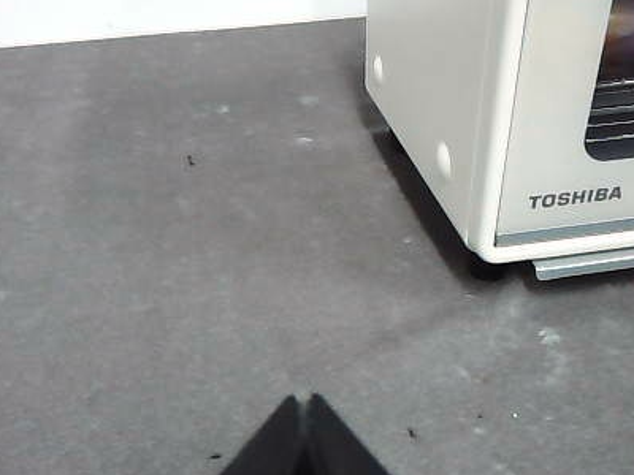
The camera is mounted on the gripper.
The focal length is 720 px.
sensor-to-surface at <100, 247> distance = 0.385 m
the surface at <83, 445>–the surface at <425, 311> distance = 0.158 m
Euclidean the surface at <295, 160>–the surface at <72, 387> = 0.222 m
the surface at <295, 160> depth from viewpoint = 0.468 m
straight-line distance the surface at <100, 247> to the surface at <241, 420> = 0.152 m
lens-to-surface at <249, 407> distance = 0.285 m
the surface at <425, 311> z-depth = 0.334 m
